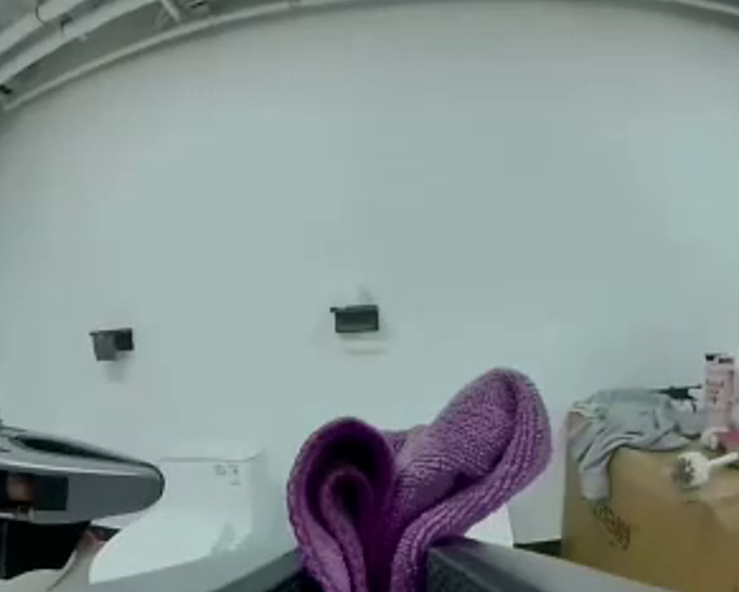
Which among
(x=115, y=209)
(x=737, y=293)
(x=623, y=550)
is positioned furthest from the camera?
(x=115, y=209)

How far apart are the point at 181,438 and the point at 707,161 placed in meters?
2.575

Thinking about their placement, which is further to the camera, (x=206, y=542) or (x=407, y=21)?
(x=407, y=21)

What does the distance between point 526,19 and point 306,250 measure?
1365 mm

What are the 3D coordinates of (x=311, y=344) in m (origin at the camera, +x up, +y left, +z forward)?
(-0.183, 0.227, 1.457)

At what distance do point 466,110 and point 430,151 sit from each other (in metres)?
0.224

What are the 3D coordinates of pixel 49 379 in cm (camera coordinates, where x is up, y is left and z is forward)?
(-37.5, 167.1, 163.9)

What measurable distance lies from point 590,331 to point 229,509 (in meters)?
1.453

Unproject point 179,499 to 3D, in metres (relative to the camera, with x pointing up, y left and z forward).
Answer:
(-0.690, 0.681, 1.146)

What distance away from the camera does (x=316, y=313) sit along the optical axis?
146.0cm

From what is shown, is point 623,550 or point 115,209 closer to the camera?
point 623,550

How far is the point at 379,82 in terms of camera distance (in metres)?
1.481

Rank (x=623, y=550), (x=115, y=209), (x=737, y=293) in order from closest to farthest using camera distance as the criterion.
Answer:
(x=623, y=550), (x=737, y=293), (x=115, y=209)

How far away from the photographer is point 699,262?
1.262 m

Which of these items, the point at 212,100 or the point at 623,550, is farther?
the point at 212,100

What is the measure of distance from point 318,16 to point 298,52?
0.203 metres

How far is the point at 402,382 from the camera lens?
1.404m

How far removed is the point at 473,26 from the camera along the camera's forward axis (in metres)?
1.451

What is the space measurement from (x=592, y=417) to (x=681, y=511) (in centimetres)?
51.9

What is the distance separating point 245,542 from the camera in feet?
3.357

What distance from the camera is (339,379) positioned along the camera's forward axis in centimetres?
143.7

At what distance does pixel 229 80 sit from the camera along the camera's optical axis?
1575 mm

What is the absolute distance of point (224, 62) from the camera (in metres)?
1.587
